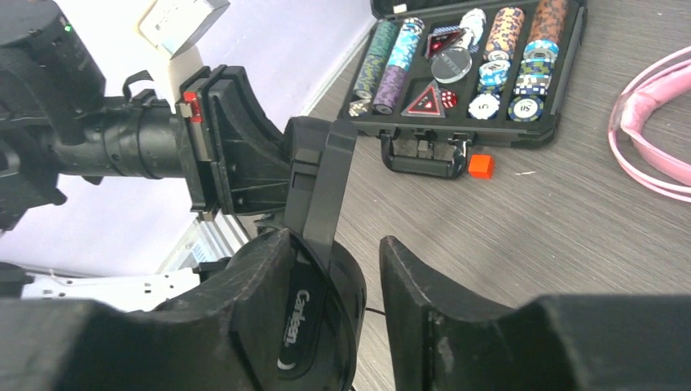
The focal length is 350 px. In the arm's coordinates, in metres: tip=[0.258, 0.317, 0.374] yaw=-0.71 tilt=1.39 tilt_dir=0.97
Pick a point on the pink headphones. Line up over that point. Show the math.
Pink headphones: pixel (653, 90)
Spot straight below the gripper: (334, 242)
Offset right in the picture ≈ 0.222 m
Offset up in the picture ≈ 0.228 m
Picture right, in the arm's axes = (cos(yaw), sin(yaw)) = (cos(-0.71), sin(-0.71)) = (0.758, -0.652)
Picture up, in the arm's axes = (-sin(yaw), cos(yaw)) = (0.652, 0.758)
Move = offset right × picture right + offset up × picture up = 0.222 × (0.758, -0.652) + 0.228 × (0.652, 0.758) = (0.317, 0.028) m
New position = tip + move = (0.258, 0.317) + (0.317, 0.028) = (0.575, 0.345) m
Length of the move = √(0.317² + 0.028²) = 0.318 m
Lined up to begin with (within 0.02 m)? 0.318 ≥ 0.02, so no
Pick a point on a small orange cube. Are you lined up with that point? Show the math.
Small orange cube: pixel (481, 167)
Spot straight below the gripper: (334, 242)
Offset right in the picture ≈ 0.030 m
Offset up in the picture ≈ 0.205 m
Picture right, in the arm's axes = (cos(yaw), sin(yaw)) = (cos(-0.71), sin(-0.71)) = (0.758, -0.652)
Picture up, in the arm's axes = (-sin(yaw), cos(yaw)) = (0.652, 0.758)
Move = offset right × picture right + offset up × picture up = 0.030 × (0.758, -0.652) + 0.205 × (0.652, 0.758) = (0.156, 0.136) m
New position = tip + move = (0.258, 0.317) + (0.156, 0.136) = (0.414, 0.453) m
Length of the move = √(0.156² + 0.136²) = 0.207 m
Lined up (within 0.02 m)? 0.207 ≥ 0.02, so no
